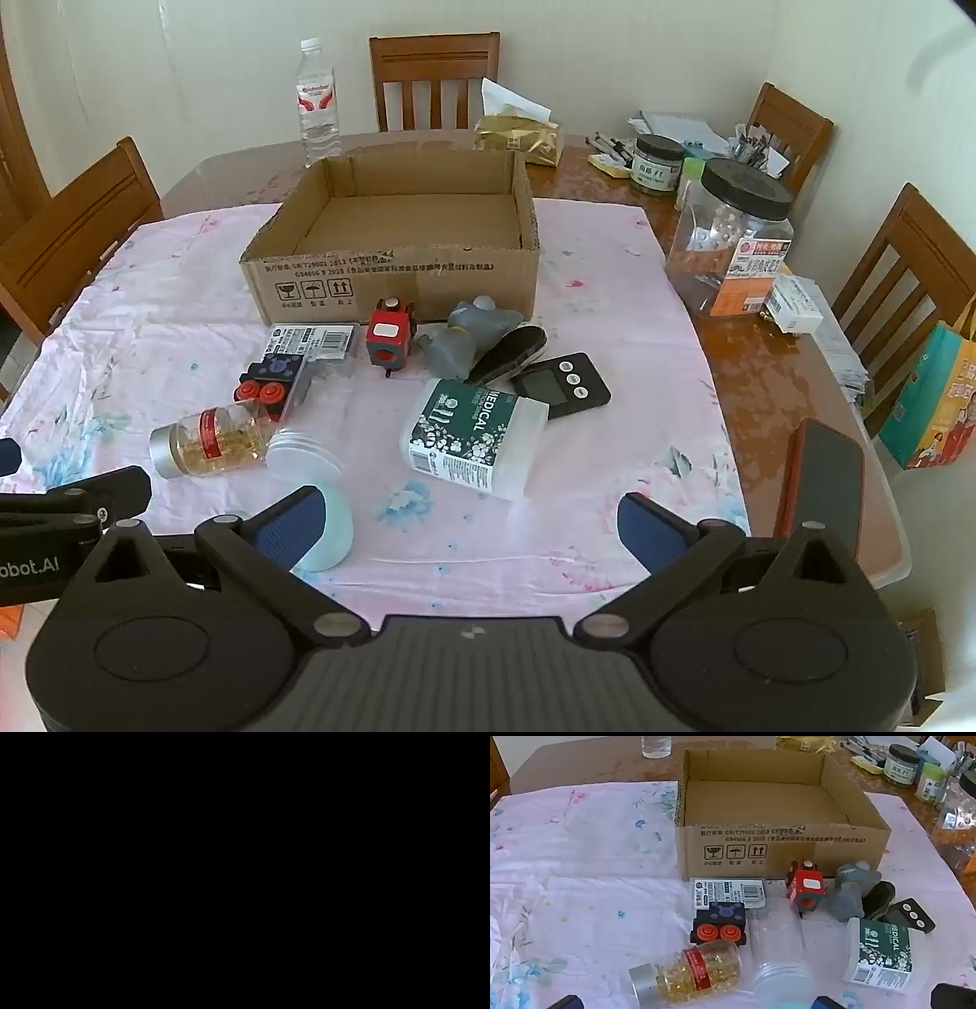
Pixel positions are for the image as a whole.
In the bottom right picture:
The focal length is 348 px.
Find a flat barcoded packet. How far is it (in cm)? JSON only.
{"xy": [730, 893], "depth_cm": 37.7}
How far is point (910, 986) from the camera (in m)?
0.276
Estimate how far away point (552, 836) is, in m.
0.466
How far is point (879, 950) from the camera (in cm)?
28.4
